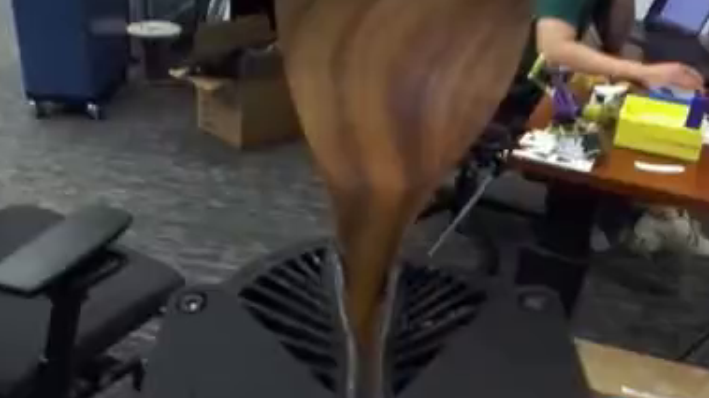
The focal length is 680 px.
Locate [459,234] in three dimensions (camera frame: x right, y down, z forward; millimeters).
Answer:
(396, 134, 2592)

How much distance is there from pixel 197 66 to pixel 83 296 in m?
2.207

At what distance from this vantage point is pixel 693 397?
1.728 metres

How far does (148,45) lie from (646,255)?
278.3cm

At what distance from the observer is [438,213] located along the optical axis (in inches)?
105.75

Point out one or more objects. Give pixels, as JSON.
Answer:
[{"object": "wooden spoon", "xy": [397, 71]}]

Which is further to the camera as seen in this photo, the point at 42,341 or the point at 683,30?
the point at 683,30

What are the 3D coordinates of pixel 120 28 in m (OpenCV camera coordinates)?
(-1.254, -0.915, 3.673)

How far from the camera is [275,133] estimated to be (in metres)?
3.269

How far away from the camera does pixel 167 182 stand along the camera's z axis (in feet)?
9.230

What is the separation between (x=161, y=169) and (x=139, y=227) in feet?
1.602

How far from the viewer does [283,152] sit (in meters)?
3.177

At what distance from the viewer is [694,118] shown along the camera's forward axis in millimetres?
1443

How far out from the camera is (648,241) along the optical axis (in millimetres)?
2463

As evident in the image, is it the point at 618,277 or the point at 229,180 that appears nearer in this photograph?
the point at 618,277

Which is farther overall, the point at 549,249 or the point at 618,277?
the point at 618,277

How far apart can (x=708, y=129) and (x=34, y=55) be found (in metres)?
2.882

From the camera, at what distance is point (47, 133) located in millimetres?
3115
